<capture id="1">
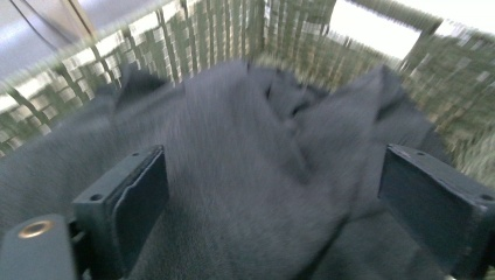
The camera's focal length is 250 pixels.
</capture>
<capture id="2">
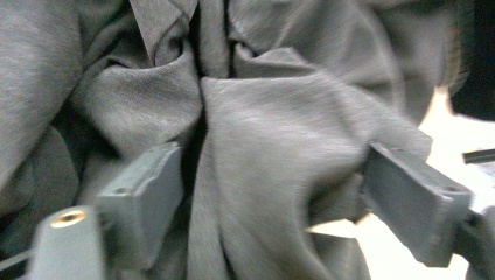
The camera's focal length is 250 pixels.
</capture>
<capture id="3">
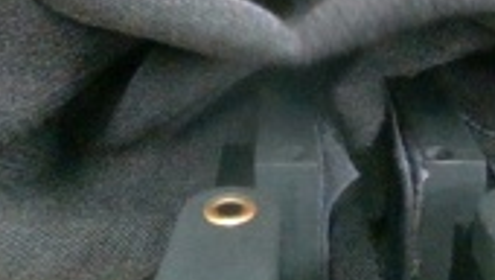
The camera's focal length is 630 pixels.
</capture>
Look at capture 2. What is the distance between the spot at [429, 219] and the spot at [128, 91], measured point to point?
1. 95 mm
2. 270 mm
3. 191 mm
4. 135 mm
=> 4
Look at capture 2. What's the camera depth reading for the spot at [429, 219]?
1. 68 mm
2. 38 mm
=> 1
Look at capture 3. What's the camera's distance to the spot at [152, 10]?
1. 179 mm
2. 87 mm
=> 2
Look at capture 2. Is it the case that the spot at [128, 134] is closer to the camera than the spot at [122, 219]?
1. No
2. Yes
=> 1
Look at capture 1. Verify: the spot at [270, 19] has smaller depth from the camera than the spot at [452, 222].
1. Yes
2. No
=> 2
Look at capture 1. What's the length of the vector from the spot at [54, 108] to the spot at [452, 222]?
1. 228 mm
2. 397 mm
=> 1
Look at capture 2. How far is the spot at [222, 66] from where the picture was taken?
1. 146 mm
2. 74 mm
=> 1
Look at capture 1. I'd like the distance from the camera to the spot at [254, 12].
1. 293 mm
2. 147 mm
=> 1
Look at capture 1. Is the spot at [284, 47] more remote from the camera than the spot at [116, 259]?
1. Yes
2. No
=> 1
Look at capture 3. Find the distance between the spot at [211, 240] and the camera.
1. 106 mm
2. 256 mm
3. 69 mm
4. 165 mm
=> 3
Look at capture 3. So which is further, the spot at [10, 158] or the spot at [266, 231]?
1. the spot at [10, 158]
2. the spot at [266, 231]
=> 1
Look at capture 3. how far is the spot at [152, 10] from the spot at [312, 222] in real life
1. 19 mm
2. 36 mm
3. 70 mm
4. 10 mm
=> 2
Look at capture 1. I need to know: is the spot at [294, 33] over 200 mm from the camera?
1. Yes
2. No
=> 1
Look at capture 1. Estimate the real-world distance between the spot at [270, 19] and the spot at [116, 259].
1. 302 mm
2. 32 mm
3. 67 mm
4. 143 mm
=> 1
